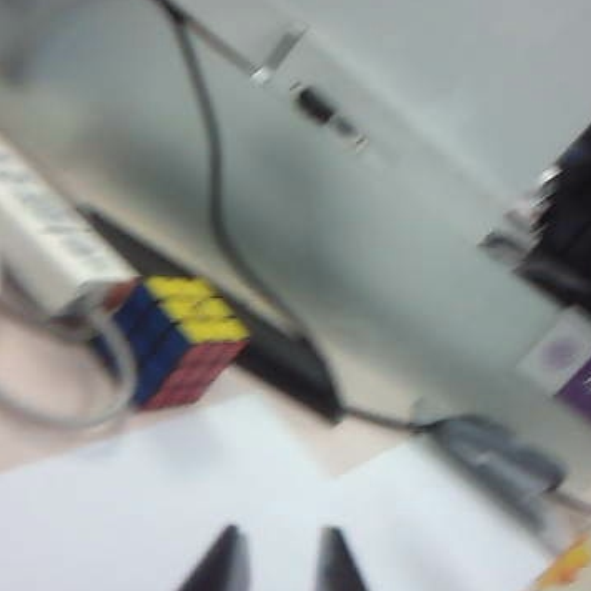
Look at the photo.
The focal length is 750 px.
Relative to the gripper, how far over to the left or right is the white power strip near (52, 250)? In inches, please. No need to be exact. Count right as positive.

-7

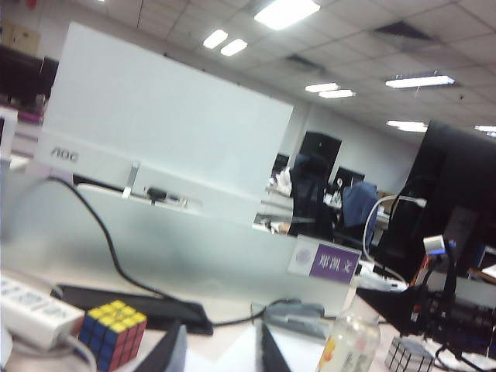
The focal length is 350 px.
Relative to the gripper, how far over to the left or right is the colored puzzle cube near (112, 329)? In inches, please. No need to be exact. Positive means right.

-7

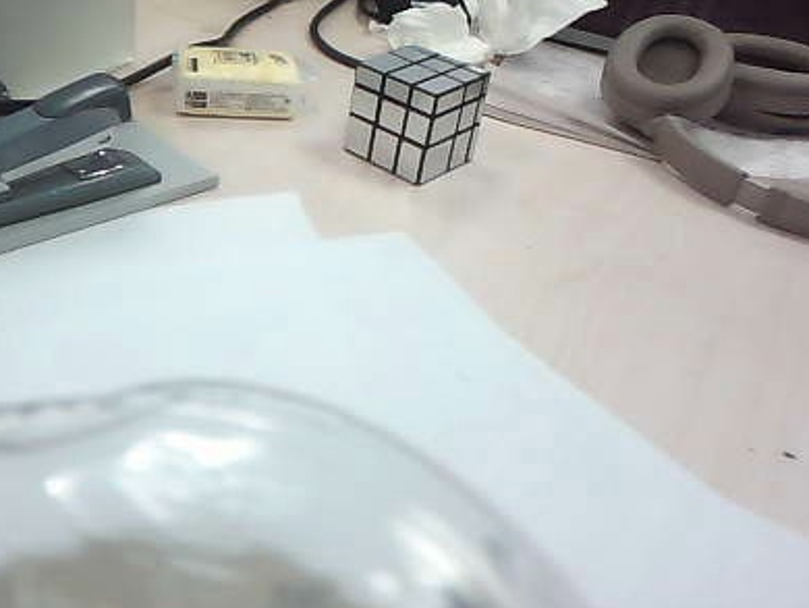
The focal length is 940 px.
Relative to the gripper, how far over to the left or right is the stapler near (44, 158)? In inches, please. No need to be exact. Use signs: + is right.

-4

